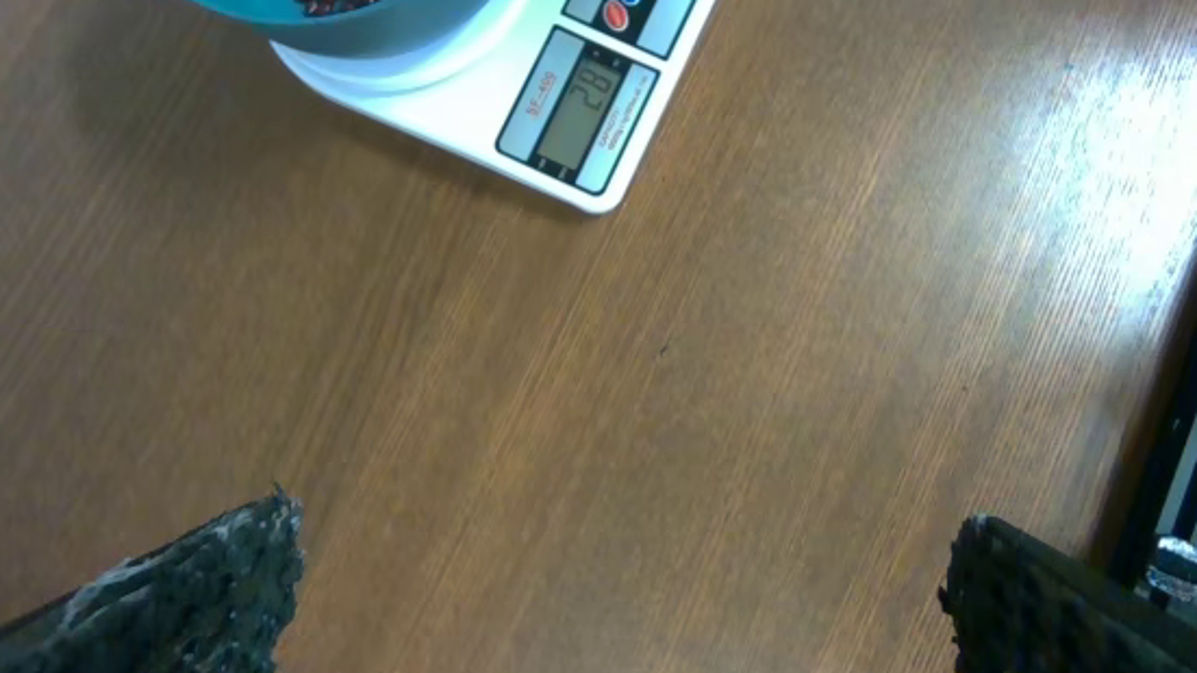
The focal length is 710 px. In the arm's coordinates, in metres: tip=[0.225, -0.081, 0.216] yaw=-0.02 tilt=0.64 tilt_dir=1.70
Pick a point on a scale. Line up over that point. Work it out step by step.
Scale: at (535, 92)
Going straight down, the gripper lands at: (687, 460)
Offset right in the image ≈ -0.069 m
Offset up in the image ≈ 0.169 m
Image right, in the arm's axes = (cos(yaw), sin(yaw)) = (cos(-0.02), sin(-0.02)) = (1.000, -0.020)
Image up, in the arm's axes = (-sin(yaw), cos(yaw)) = (0.020, 1.000)
Move = offset right × image right + offset up × image up = -0.069 × (1.000, -0.020) + 0.169 × (0.020, 1.000) = (-0.066, 0.170) m
Target = tip + move = (0.225, -0.081) + (-0.066, 0.170) = (0.159, 0.089) m
Distance to move = √((-0.066)² + 0.170²) = 0.182 m
Lined up before the move (within 0.02 m)? 0.182 ≥ 0.02, so no
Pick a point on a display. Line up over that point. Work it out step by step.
Display: at (578, 116)
Going straight down, the gripper lands at: (687, 460)
Offset right in the image ≈ -0.049 m
Offset up in the image ≈ 0.157 m
Image right, in the arm's axes = (cos(yaw), sin(yaw)) = (cos(-0.02), sin(-0.02)) = (1.000, -0.020)
Image up, in the arm's axes = (-sin(yaw), cos(yaw)) = (0.020, 1.000)
Move = offset right × image right + offset up × image up = -0.049 × (1.000, -0.020) + 0.157 × (0.020, 1.000) = (-0.046, 0.158) m
Target = tip + move = (0.225, -0.081) + (-0.046, 0.158) = (0.179, 0.077) m
Distance to move = √((-0.046)² + 0.158²) = 0.165 m
Lined up before the move (within 0.02 m)? 0.165 ≥ 0.02, so no
